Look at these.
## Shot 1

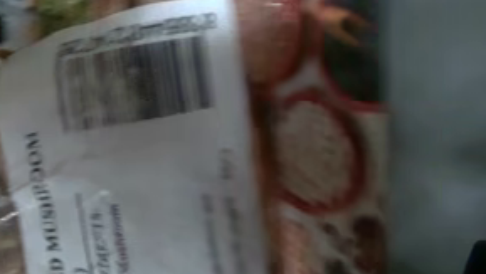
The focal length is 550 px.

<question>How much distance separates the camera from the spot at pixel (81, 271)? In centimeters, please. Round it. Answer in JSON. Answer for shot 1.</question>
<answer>{"estimate_cm": 9}</answer>
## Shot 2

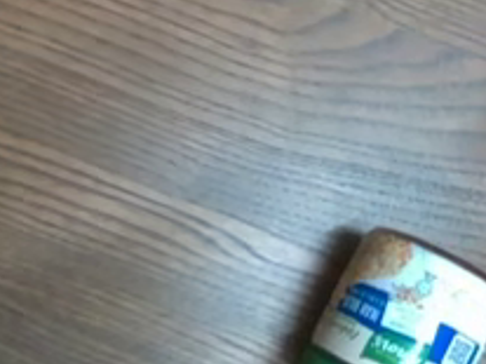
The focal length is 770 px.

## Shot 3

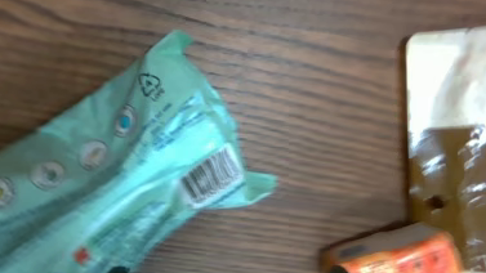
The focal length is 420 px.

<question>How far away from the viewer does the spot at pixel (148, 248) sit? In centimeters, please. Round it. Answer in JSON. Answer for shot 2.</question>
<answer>{"estimate_cm": 37}</answer>
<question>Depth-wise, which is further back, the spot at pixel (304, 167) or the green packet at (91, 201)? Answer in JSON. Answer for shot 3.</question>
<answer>{"estimate": "spot at pixel (304, 167)"}</answer>
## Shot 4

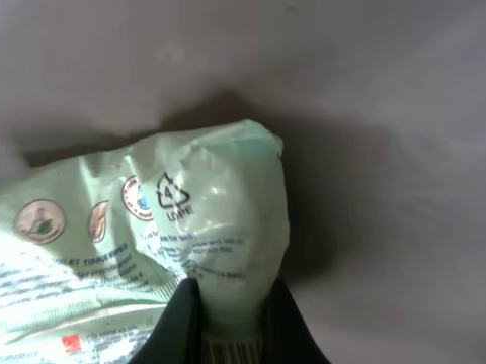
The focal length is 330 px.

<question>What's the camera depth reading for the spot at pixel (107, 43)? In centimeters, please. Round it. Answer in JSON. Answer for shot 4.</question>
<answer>{"estimate_cm": 9}</answer>
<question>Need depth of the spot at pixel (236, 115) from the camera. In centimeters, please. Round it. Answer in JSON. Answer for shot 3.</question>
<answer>{"estimate_cm": 19}</answer>
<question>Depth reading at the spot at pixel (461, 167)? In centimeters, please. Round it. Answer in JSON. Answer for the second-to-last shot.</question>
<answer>{"estimate_cm": 20}</answer>
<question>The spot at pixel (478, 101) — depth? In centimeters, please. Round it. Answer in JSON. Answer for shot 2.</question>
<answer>{"estimate_cm": 40}</answer>
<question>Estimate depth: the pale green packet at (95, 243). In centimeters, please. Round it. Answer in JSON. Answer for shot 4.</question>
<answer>{"estimate_cm": 10}</answer>
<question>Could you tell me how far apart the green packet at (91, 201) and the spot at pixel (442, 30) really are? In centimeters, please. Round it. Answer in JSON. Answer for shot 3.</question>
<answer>{"estimate_cm": 18}</answer>
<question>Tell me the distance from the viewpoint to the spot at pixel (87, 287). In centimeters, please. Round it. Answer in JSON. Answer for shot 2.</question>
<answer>{"estimate_cm": 36}</answer>
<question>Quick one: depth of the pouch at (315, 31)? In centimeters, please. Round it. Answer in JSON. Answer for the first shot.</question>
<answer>{"estimate_cm": 9}</answer>
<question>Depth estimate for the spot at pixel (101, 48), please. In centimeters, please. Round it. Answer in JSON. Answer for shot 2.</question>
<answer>{"estimate_cm": 37}</answer>
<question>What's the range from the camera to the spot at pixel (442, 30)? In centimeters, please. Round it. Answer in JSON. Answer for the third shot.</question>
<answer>{"estimate_cm": 21}</answer>
